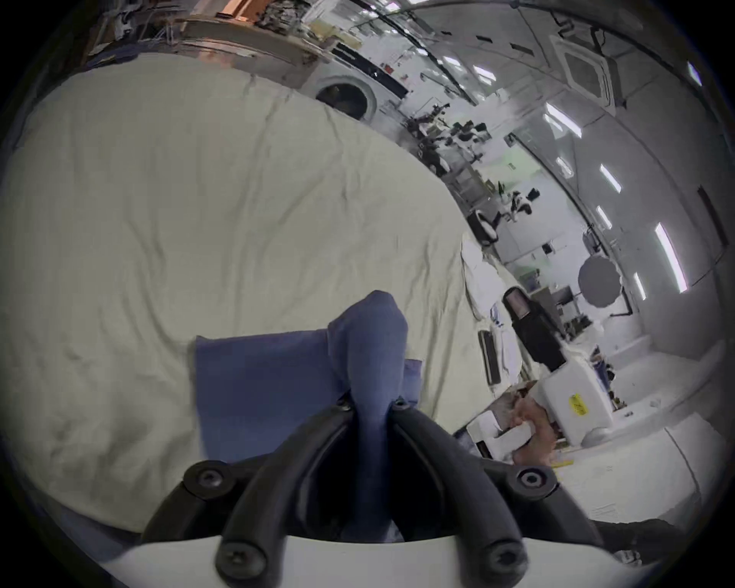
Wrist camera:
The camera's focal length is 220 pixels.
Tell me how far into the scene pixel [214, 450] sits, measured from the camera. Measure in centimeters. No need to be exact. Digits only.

13

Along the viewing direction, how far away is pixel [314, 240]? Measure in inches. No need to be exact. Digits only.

13

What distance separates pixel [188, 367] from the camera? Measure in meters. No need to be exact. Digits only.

0.15

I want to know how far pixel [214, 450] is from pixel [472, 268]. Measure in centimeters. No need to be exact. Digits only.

78

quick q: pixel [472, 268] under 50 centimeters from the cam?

no

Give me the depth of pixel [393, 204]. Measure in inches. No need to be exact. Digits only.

21

